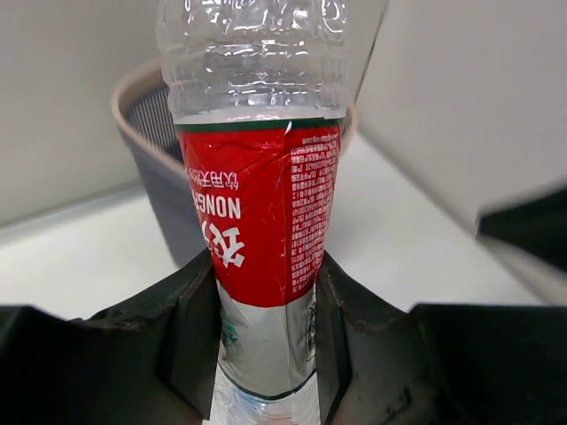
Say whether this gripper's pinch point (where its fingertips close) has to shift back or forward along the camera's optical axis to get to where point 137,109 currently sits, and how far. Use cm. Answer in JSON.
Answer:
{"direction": "forward", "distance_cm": 27.6}

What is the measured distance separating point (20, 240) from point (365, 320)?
28.54 inches

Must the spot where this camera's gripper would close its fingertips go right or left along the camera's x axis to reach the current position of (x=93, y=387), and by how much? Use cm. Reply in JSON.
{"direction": "left", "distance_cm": 2.2}

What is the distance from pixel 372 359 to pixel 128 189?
733 millimetres

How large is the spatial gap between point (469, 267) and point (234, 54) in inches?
29.38

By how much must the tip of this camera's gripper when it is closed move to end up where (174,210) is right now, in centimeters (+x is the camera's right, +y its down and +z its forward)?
(-11.9, -2.3, 24.8)

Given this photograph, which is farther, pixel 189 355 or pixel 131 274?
pixel 131 274

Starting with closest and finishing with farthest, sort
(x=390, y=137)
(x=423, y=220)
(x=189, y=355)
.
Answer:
(x=189, y=355) < (x=423, y=220) < (x=390, y=137)

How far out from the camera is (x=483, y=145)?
2.165 feet

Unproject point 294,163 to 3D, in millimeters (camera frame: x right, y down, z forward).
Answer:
(3, -14, 93)

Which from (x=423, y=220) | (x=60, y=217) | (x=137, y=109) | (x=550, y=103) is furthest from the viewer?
(x=423, y=220)

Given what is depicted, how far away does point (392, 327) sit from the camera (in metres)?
0.041

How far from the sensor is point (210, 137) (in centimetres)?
9.1

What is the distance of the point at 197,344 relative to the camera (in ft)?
0.312

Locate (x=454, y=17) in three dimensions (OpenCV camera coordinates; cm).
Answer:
(31.1, -36.1, 62.5)

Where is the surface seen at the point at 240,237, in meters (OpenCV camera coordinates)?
(-0.013, 0.006, 0.102)

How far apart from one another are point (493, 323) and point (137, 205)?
0.733 metres

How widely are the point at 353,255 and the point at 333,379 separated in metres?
0.622

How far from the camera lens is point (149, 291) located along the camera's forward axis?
0.092 metres

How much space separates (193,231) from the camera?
0.404 m

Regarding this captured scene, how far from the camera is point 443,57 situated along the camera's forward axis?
2.196 ft

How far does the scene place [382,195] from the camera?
0.811 metres

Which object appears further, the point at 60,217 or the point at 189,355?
the point at 60,217

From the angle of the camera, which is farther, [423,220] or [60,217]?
[423,220]

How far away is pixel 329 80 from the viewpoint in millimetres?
94

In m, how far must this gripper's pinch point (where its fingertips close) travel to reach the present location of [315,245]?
0.041

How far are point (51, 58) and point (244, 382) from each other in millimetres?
532
